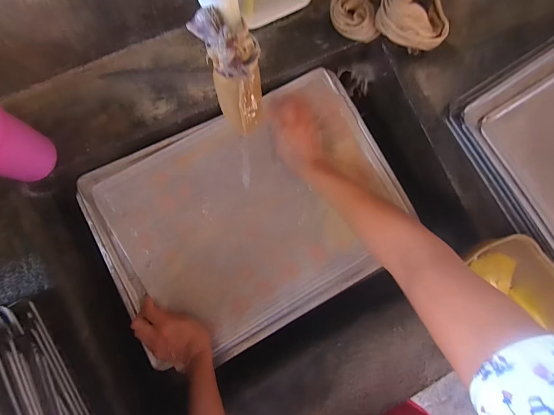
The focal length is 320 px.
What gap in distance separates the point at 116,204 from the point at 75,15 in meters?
0.268

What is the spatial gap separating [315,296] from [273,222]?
145 mm

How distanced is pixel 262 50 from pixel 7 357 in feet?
1.757

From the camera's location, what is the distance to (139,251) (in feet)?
1.705

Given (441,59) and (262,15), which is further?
(441,59)

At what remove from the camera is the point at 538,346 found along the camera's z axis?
19.8cm

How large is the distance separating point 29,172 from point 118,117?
0.147 meters

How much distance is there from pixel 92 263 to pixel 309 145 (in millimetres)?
399

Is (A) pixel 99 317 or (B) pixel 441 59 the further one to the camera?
(B) pixel 441 59

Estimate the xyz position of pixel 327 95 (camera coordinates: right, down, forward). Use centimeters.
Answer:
(9.0, -19.9, 56.1)

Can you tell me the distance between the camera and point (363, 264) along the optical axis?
1.771ft

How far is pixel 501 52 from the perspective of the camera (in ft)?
1.833

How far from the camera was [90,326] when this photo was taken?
1.579 feet

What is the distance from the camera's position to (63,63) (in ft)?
1.635

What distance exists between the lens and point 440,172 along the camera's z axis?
55.4 cm

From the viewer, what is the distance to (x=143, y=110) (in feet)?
1.660

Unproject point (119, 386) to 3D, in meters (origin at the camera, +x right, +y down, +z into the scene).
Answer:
(-0.244, 0.277, 0.489)

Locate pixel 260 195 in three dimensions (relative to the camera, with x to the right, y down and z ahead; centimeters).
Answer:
(-2.9, -2.0, 54.0)

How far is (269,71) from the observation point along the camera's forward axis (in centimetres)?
52.8

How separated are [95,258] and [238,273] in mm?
232
